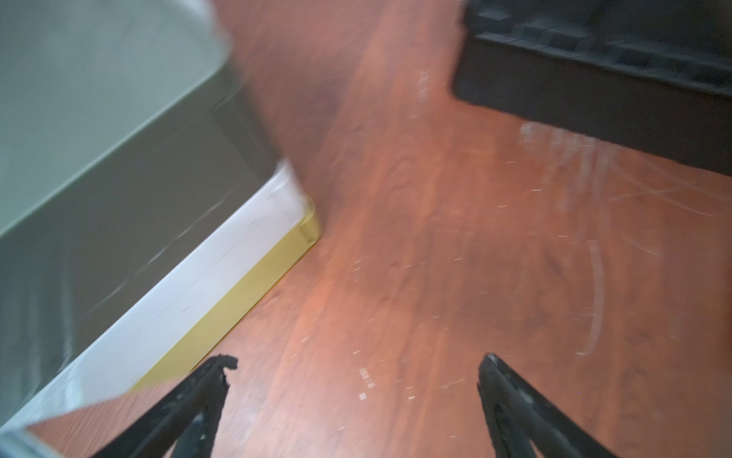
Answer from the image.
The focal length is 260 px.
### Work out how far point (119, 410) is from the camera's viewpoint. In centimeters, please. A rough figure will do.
The camera is separated from point (119, 410) by 24 cm.

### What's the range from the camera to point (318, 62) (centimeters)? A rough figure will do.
In this image, the depth of point (318, 62) is roughly 38 cm.

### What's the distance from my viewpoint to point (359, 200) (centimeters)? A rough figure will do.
Seen from the camera, point (359, 200) lies at a depth of 31 cm.

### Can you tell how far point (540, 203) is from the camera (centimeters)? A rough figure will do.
The distance from the camera to point (540, 203) comes out to 30 cm.

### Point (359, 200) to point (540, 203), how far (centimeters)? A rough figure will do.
The 3D distance between point (359, 200) and point (540, 203) comes to 21 cm.

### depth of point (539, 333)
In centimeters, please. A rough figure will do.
The depth at point (539, 333) is 26 cm.

